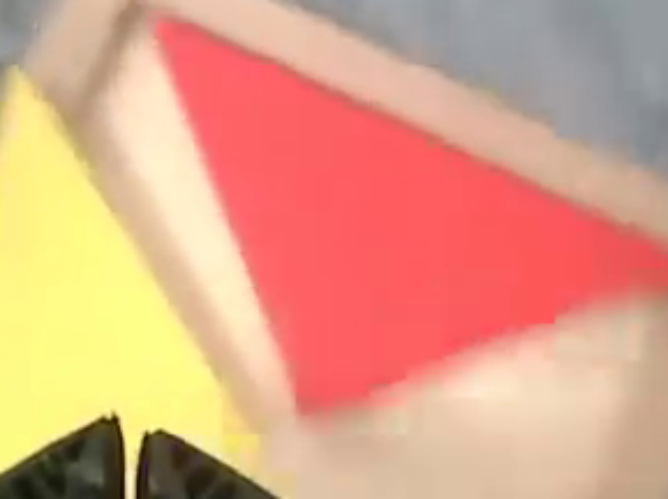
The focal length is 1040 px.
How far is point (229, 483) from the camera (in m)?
0.11
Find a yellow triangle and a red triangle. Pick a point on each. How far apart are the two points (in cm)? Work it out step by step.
Yellow triangle: at (70, 338), depth ≈ 16.5 cm
Red triangle: at (398, 252), depth ≈ 16.7 cm
Difference across the image ≈ 5.4 cm
Depth difference = 16.7 − 16.5 = 0.2 cm
Straight-line distance = √(difference across the image² + depth difference²) = √(5.4² + 0.2²) = 5.4 cm
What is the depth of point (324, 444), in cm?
16.9
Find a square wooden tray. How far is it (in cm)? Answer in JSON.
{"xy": [542, 470], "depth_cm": 16.9}
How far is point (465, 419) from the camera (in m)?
0.17
